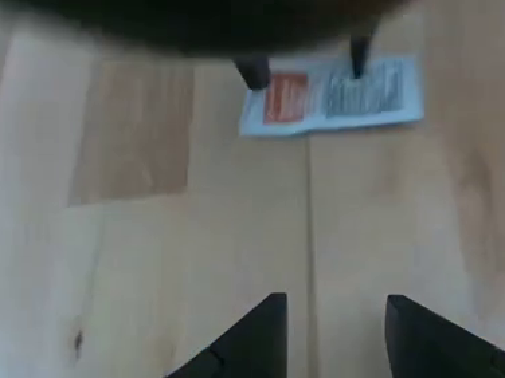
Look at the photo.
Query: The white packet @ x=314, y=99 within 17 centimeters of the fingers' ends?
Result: Yep.
